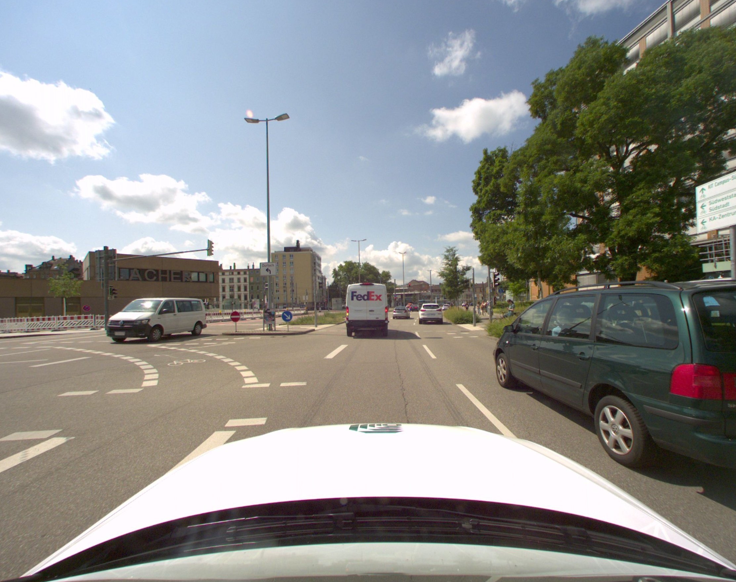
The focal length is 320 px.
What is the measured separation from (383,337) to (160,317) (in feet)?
33.0

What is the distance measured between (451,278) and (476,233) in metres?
5.46

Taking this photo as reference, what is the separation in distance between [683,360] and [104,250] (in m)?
31.1

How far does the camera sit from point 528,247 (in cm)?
1098

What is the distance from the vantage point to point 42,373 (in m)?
7.38

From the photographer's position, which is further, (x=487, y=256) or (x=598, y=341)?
(x=487, y=256)

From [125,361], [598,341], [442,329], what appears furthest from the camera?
[442,329]

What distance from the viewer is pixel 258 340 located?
14309mm

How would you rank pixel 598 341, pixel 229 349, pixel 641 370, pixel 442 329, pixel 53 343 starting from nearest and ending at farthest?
pixel 641 370 → pixel 598 341 → pixel 229 349 → pixel 53 343 → pixel 442 329

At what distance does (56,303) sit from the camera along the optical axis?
1238 inches

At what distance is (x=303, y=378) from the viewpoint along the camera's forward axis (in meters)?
6.64

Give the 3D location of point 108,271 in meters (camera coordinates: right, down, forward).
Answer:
(-19.64, -1.43, 24.47)

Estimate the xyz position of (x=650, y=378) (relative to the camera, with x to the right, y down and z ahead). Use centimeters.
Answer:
(234, 72, 260)

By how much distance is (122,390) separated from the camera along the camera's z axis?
5837 millimetres

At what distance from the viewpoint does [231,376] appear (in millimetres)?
7008

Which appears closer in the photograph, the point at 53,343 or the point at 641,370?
the point at 641,370

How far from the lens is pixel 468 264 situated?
29.6m

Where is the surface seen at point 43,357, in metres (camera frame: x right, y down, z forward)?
(-9.92, 2.03, 9.83)

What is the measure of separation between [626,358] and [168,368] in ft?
29.6

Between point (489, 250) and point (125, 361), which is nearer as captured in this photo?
point (125, 361)

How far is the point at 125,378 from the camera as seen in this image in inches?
267

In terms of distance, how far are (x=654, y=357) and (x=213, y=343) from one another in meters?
14.2

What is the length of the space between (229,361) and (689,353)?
909cm
